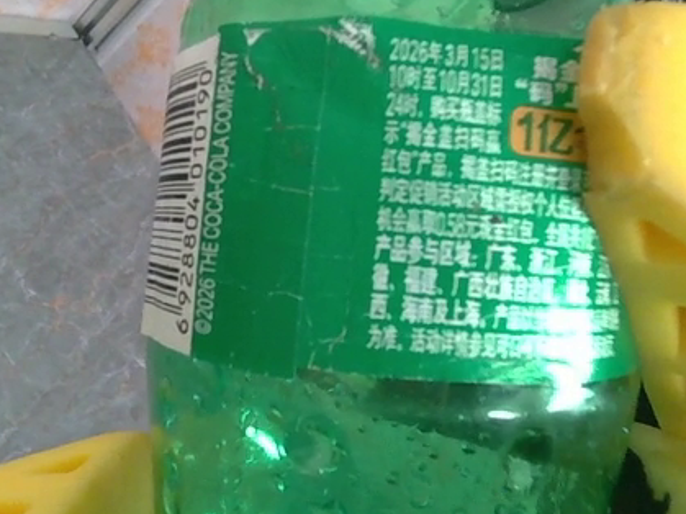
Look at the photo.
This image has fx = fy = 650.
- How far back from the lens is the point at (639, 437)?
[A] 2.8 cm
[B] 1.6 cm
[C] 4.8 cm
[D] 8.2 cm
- [D]
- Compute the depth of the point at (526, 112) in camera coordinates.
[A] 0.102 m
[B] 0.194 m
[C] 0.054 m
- [C]
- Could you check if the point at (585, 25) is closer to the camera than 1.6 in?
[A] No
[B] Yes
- [A]
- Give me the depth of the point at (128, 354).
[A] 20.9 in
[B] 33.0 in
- [A]
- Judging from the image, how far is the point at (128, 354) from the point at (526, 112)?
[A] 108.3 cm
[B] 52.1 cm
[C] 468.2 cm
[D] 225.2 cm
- [B]
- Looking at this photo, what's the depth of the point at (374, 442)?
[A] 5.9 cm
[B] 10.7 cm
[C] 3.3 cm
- [A]
